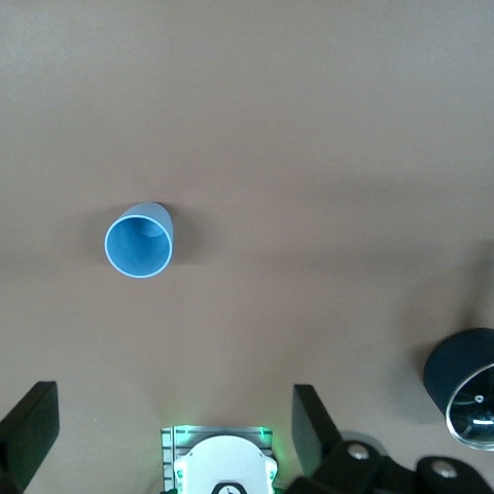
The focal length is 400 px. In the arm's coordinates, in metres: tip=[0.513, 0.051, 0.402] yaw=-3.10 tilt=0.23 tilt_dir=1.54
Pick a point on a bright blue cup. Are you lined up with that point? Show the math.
Bright blue cup: at (139, 237)
Going straight down, the gripper lands at: (198, 191)
Error right in the picture ≈ -0.081 m
Error up in the picture ≈ -0.057 m
Picture right, in the arm's axes = (cos(yaw), sin(yaw)) = (cos(-3.10), sin(-3.10)) = (-0.999, -0.042)
Picture up, in the arm's axes = (-sin(yaw), cos(yaw)) = (0.042, -0.999)
Move = error right × picture right + error up × picture up = -0.081 × (-0.999, -0.042) + (-0.057) × (0.042, -0.999) = (0.079, 0.060) m
Goal = tip + move = (0.513, 0.051) + (0.079, 0.060) = (0.592, 0.111) m
Length of the move = √(0.079² + 0.060²) = 0.099 m
Lined up (within 0.02 m)? 0.099 ≥ 0.02, so no
